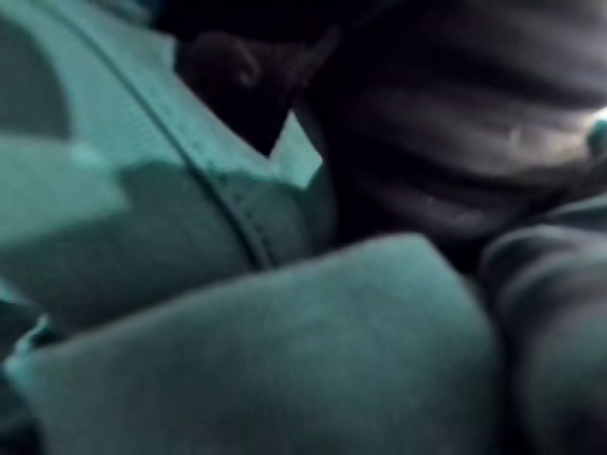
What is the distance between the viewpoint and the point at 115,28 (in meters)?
0.071

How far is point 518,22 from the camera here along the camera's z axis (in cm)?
6.4

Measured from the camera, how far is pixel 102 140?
0.147 ft

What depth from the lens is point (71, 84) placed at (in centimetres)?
4.4

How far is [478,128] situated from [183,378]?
7.4 cm

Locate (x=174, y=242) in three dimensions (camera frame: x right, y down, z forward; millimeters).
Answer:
(-24, 1, 51)

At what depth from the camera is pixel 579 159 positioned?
2.54 inches

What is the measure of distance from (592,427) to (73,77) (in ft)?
0.266

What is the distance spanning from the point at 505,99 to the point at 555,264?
0.137 ft

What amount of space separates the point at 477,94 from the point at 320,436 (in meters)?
0.071

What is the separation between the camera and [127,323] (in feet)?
0.110

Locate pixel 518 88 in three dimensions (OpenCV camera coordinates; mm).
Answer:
(44, -31, 60)

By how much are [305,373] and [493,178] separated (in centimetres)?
5.9

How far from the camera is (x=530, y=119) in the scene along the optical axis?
2.57 inches

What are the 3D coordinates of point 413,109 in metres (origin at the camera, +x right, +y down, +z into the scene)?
(0.023, -0.029, 0.065)

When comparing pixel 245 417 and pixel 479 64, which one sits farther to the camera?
pixel 479 64

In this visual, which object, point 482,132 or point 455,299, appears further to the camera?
point 482,132

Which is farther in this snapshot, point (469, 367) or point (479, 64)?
point (479, 64)

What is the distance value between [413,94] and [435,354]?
0.055 m

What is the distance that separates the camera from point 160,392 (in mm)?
32

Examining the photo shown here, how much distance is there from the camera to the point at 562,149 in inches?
2.56
